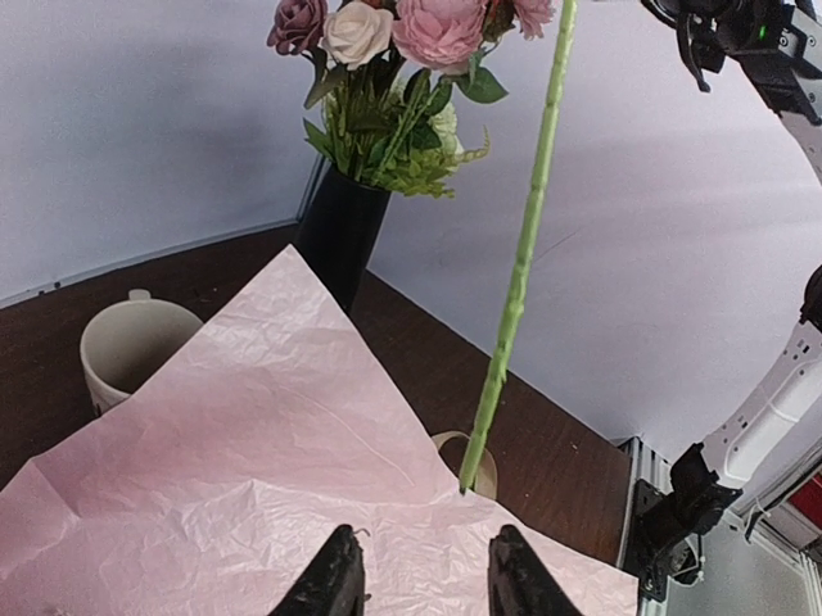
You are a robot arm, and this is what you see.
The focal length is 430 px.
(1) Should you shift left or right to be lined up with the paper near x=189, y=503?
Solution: Left.
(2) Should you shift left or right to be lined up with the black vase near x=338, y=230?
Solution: Left.
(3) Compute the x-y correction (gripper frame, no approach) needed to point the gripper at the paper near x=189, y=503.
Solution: 18.0 centimetres to the left, 15.6 centimetres down.
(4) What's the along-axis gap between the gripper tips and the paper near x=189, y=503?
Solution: 13.1 centimetres.
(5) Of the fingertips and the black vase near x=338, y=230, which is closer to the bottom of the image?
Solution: The fingertips.
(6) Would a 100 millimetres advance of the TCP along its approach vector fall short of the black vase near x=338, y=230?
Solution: Yes.
